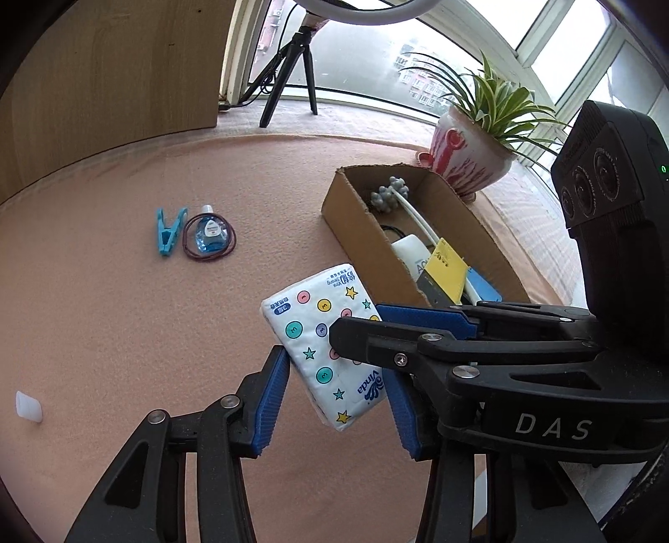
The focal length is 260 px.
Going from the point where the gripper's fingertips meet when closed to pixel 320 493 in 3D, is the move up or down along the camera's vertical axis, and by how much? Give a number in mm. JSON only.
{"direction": "down", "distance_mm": 126}

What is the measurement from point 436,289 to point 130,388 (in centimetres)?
27.0

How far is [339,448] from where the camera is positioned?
0.17 meters

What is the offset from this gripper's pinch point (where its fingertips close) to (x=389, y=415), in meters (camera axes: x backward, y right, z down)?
(-0.069, 0.047, 0.079)

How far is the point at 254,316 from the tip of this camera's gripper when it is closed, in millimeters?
101

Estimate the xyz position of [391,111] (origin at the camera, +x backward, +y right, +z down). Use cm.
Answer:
(-58.5, 15.7, -48.1)

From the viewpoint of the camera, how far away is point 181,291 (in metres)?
0.19

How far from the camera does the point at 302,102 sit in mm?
462

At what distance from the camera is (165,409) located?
0.14 meters

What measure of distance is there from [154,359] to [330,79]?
0.64 m

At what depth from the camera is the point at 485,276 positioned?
29.6 cm

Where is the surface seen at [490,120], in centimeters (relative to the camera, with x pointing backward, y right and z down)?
(-29.4, 25.0, -26.3)

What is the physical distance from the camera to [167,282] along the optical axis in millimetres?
191

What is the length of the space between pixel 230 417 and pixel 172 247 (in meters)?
0.20

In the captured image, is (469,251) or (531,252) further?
(531,252)

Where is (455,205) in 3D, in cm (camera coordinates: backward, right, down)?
(-31.1, 16.4, -10.7)

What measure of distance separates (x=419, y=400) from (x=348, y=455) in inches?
5.38

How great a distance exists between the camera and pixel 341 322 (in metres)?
0.11

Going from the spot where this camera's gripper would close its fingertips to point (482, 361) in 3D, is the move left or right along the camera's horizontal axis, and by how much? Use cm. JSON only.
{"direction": "right", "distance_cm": 4.5}

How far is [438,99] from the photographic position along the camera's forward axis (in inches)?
24.66

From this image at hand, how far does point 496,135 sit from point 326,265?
364mm

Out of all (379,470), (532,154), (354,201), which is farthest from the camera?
(532,154)

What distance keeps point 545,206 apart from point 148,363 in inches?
51.76

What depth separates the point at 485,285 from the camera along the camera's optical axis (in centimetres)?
27.7

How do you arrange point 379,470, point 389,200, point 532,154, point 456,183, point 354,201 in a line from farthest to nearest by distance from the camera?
point 532,154
point 456,183
point 389,200
point 354,201
point 379,470

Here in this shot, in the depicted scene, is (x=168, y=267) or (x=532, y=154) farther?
(x=532, y=154)
